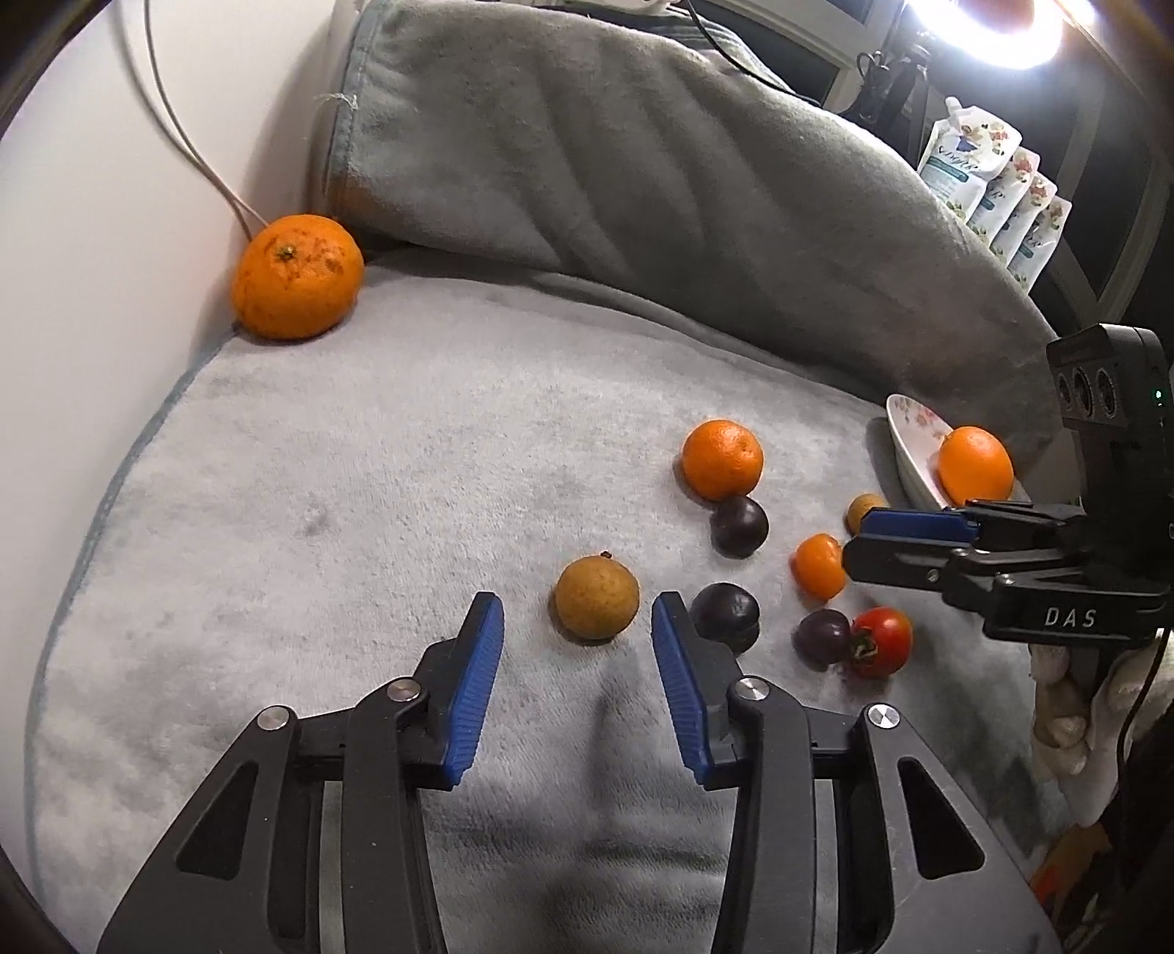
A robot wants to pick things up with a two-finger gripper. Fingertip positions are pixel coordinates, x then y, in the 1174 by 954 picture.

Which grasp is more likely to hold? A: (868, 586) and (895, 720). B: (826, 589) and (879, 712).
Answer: A

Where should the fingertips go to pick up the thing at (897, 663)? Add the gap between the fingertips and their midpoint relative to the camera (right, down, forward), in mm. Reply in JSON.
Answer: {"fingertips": [[861, 702], [864, 594]], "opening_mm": 57, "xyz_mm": [123, 67, 157]}

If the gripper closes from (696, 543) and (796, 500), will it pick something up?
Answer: No

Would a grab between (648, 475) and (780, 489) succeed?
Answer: Yes

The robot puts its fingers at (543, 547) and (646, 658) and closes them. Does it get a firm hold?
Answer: Yes

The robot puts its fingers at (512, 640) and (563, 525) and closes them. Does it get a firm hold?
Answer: No

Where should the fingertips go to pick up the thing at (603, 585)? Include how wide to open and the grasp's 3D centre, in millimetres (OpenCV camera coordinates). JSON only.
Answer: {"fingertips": [[528, 563], [653, 645]], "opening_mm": 49, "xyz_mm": [4, 38, 141]}

